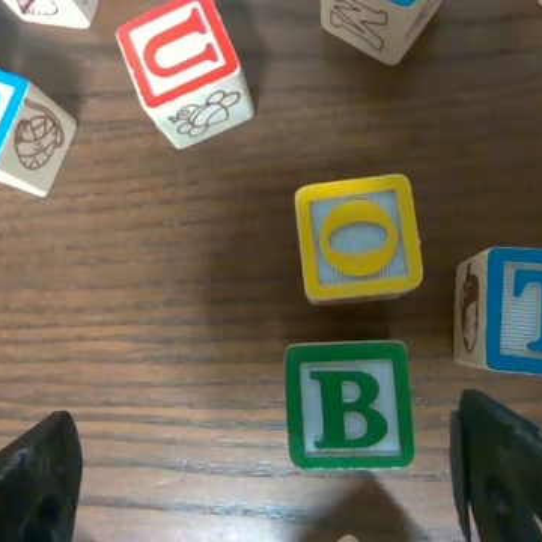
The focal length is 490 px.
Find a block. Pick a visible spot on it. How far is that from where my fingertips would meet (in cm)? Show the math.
Where the fingertips would meet: at (253, 448), depth ~ 9.5 cm
Block: at (173, 42), depth ~ 14.0 cm
Forward = object depth - fingertip depth = 14.0 - 9.5 = 4.5 cm
Right of the fingertips ~ -2.3 cm
Down from the fingertips ~ -10.0 cm
Straight-line distance = sqrt(forward**2 + right**2 + down**2) = sqrt(4.5**2 + (-2.3)**2 + (-10.0)**2) = 11.2 cm
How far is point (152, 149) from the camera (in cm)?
16.9
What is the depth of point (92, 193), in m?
0.17
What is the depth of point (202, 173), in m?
0.17
